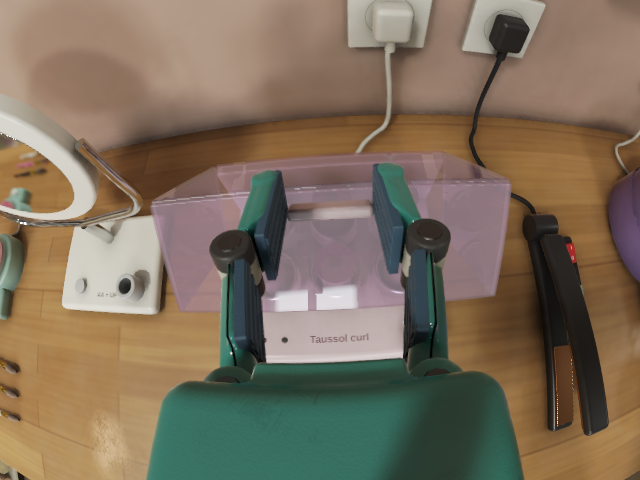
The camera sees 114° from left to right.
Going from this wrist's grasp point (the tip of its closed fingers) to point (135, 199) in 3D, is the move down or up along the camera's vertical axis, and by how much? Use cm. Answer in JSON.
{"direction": "up", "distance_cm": 2.3}

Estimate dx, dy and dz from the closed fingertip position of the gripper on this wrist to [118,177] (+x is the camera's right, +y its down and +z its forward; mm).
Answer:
(-171, -38, 92)

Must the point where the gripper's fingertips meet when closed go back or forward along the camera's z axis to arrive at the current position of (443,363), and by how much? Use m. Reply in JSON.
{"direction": "back", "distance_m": 0.069}

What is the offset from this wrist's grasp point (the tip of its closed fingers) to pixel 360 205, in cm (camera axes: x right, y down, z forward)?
(1.5, -0.2, 0.9)

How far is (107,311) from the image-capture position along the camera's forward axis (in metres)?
0.332

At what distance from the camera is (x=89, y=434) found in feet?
0.941

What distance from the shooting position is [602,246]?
0.323 meters

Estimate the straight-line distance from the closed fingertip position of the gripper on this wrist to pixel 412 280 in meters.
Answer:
0.057

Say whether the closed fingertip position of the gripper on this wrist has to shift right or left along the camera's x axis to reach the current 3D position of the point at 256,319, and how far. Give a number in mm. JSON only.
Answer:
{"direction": "left", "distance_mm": 23}

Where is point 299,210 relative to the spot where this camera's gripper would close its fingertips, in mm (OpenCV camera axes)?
(-13, 1, 10)

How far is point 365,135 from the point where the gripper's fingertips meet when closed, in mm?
297

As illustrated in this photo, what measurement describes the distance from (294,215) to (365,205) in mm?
33

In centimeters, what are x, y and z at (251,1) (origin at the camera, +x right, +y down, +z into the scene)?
(-6.6, -23.1, 24.7)

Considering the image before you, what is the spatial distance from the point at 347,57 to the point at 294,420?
365 mm

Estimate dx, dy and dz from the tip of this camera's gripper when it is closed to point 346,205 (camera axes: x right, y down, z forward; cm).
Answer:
(0.8, -0.2, 1.0)

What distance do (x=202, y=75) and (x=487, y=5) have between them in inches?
12.91

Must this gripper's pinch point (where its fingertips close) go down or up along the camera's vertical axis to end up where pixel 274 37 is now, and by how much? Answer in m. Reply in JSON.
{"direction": "up", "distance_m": 0.201}

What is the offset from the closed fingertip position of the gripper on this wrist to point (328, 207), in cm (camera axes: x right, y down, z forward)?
(0.0, -0.1, 1.0)

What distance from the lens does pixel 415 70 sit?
33.9 cm

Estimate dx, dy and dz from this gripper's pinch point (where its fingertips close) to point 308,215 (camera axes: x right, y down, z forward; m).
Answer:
(-0.009, 0.003, 0.010)
